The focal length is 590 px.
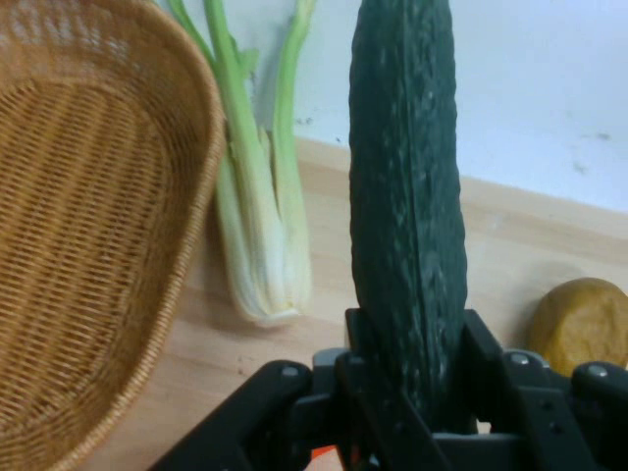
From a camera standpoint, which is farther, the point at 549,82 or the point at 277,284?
the point at 549,82

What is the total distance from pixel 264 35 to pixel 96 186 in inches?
7.34

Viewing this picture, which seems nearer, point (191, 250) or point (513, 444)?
point (513, 444)

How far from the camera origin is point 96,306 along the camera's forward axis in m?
0.404

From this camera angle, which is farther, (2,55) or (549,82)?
(549,82)

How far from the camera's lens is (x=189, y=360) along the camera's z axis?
1.313 feet

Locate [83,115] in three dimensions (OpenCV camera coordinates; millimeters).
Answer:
(-175, -91, 454)

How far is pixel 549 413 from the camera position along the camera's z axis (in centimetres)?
10.7

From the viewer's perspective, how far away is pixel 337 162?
0.458 m

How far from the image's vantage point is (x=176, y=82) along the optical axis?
43.5 centimetres

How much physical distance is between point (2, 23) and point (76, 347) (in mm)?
249

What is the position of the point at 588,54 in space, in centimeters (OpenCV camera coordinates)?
(23.4, -15.5, 51.2)

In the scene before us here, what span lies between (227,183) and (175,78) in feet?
0.294

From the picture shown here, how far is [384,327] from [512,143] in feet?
1.211

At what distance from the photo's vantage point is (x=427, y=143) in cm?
15.4

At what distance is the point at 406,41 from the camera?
15.5cm

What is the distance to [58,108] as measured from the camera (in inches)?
17.88

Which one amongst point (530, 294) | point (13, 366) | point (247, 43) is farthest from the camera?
point (247, 43)

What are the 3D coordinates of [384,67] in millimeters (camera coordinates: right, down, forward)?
(18, -44, 157)

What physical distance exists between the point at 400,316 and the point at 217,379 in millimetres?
274

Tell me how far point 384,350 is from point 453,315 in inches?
0.80

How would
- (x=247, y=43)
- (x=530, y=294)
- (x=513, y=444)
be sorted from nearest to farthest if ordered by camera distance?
(x=513, y=444) < (x=530, y=294) < (x=247, y=43)

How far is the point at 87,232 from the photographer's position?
1.382 ft
